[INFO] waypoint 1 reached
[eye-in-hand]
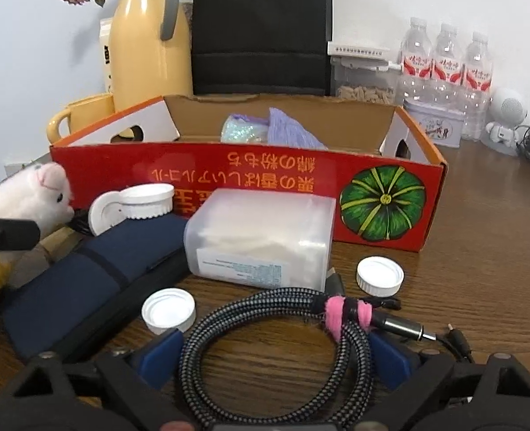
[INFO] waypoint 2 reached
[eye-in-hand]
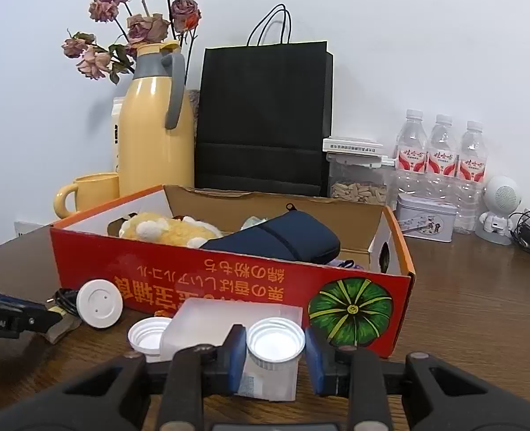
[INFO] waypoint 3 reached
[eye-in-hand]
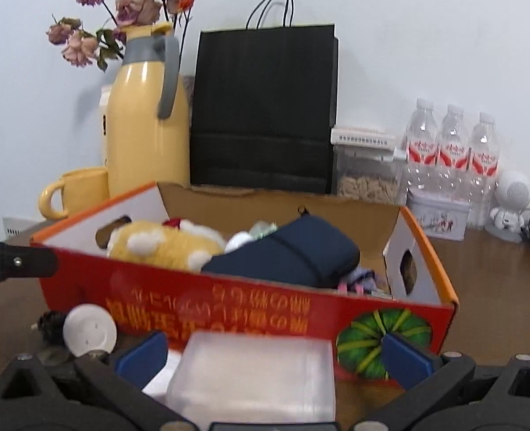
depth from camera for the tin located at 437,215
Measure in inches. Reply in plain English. The depth of the tin located at 437,215 is 18.5 inches.
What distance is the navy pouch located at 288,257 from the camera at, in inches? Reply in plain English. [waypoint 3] The z-distance from the camera to the navy pouch located at 288,257 is 9.6 inches.
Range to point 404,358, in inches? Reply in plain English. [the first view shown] Point 404,358 sits 3.9 inches from the camera.
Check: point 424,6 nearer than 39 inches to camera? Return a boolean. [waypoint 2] true
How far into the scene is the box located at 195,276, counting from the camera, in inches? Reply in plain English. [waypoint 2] The camera sees the box located at 195,276 at a depth of 9.3 inches.
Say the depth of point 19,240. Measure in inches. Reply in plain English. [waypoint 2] Looking through the camera, point 19,240 is about 17.4 inches away.
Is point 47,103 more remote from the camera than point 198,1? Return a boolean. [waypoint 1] true
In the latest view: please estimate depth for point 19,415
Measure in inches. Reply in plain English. The picture puts point 19,415 at a depth of 1.8 inches.
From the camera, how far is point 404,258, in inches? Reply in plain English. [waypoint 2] In camera coordinates, point 404,258 has a depth of 8.9 inches.
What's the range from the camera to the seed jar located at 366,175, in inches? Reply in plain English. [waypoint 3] Looking through the camera, the seed jar located at 366,175 is about 19.8 inches away.
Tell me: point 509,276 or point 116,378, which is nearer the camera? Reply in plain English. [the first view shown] In the depth comparison of point 509,276 and point 116,378, the closer one is point 116,378.
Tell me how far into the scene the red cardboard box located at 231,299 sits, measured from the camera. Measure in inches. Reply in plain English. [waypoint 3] The depth at the red cardboard box located at 231,299 is 7.5 inches.
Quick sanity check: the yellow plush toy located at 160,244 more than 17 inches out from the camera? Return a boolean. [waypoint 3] false
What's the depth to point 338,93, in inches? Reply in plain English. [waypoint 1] Along the camera's viewing axis, point 338,93 is 20.6 inches out.
